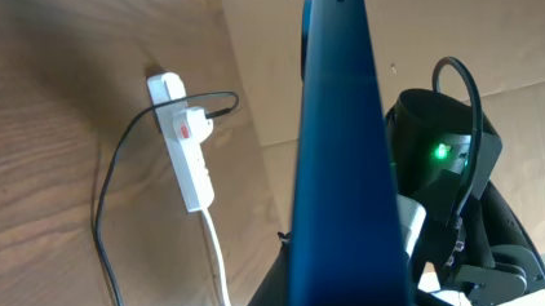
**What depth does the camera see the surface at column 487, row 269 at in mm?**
261 mm

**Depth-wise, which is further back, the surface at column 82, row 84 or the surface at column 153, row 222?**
the surface at column 153, row 222

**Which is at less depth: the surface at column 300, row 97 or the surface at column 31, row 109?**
the surface at column 31, row 109

